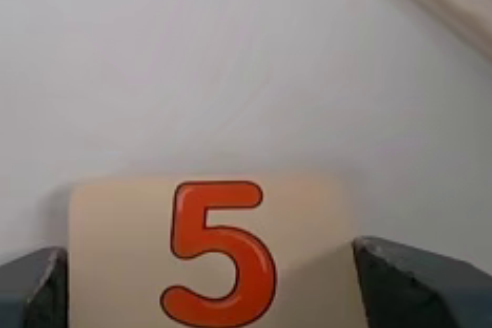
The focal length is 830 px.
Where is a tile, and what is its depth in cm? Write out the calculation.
Pixel: (198, 274)
Edges: (70, 282), (355, 272)
Size in the image = √((355 − 70)² + (282 − 272)²) = 285 px
Real size ≈ 3.4 cm
Distance = focal length × real size ÷ size in the image = 830 × 3.4 ÷ 285 = 9.9 cm
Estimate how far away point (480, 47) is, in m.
0.137
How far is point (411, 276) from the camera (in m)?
0.084
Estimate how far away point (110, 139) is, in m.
0.122
